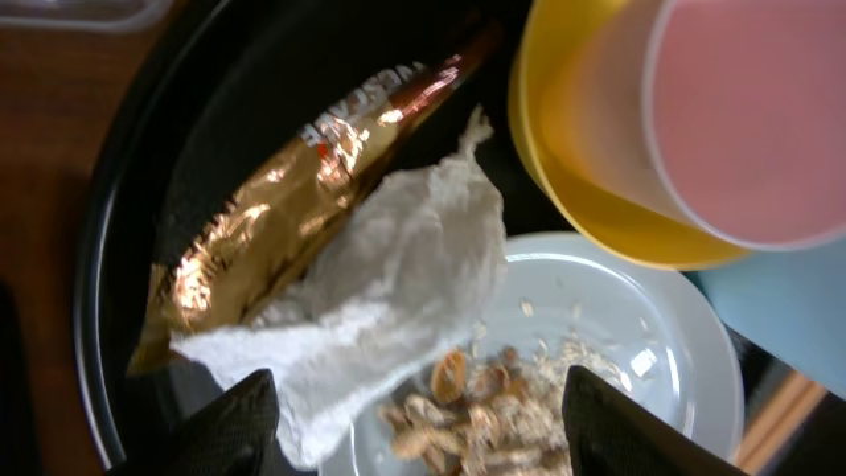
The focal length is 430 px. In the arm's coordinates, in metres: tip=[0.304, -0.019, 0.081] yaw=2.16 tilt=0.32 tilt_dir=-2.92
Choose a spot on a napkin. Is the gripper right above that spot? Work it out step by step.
Napkin: at (384, 306)
Where the gripper would land: (405, 327)
Offset right in the image ≈ -0.007 m
Offset up in the image ≈ 0.006 m
Image right, in the arm's axes = (cos(yaw), sin(yaw)) = (cos(2.16), sin(2.16)) = (-0.556, 0.831)
Image up, in the arm's axes = (-sin(yaw), cos(yaw)) = (-0.831, -0.556)
Move = offset right × image right + offset up × image up = -0.007 × (-0.556, 0.831) + 0.006 × (-0.831, -0.556) = (-0.001, -0.009) m
New position = tip + move = (0.304, -0.019) + (-0.001, -0.009) = (0.303, -0.028) m
Length of the move = √((-0.001)² + (-0.009)²) = 0.009 m
Lined up (within 0.02 m)? 0.009 < 0.02, so yes
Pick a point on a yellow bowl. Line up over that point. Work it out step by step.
Yellow bowl: at (648, 238)
Where the gripper would land: (405, 327)
Offset right in the image ≈ 0.081 m
Offset up in the image ≈ 0.028 m
Image right, in the arm's axes = (cos(yaw), sin(yaw)) = (cos(2.16), sin(2.16)) = (-0.556, 0.831)
Image up, in the arm's axes = (-sin(yaw), cos(yaw)) = (-0.831, -0.556)
Move = offset right × image right + offset up × image up = 0.081 × (-0.556, 0.831) + 0.028 × (-0.831, -0.556) = (-0.068, 0.052) m
New position = tip + move = (0.304, -0.019) + (-0.068, 0.052) = (0.236, 0.033) m
Length of the move = √((-0.068)² + 0.052²) = 0.086 m
Lined up already (within 0.02 m)? 0.086 ≥ 0.02, so no
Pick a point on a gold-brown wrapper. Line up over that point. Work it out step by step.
Gold-brown wrapper: at (254, 250)
Where the gripper would land: (405, 327)
Offset right in the image ≈ -0.052 m
Offset up in the image ≈ 0.020 m
Image right, in the arm's axes = (cos(yaw), sin(yaw)) = (cos(2.16), sin(2.16)) = (-0.556, 0.831)
Image up, in the arm's axes = (-sin(yaw), cos(yaw)) = (-0.831, -0.556)
Move = offset right × image right + offset up × image up = -0.052 × (-0.556, 0.831) + 0.020 × (-0.831, -0.556) = (0.012, -0.054) m
New position = tip + move = (0.304, -0.019) + (0.012, -0.054) = (0.316, -0.073) m
Length of the move = √(0.012² + (-0.054)²) = 0.055 m
Lined up already (within 0.02 m)? 0.055 ≥ 0.02, so no
